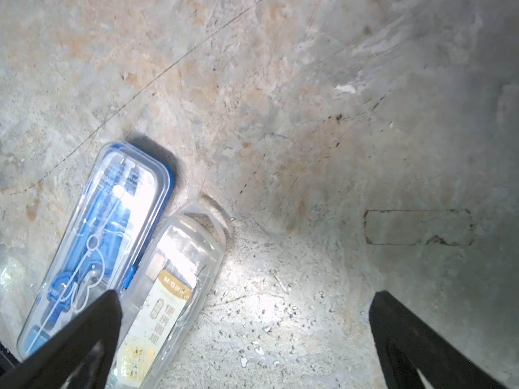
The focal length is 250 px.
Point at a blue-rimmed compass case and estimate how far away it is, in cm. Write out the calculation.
Pixel: (130, 184)
Endpoints: (60, 244), (132, 276)
Apparent span = √((132 − 60)² + (276 − 244)²) = 79 px
Physical span ≈ 5.4 cm
Distance from the camera = focal length × physical span / apparent span = 250 × 5.4 / 79 = 17.1 cm
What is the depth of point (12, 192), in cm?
19.2
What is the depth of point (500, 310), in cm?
13.6
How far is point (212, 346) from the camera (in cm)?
16.3
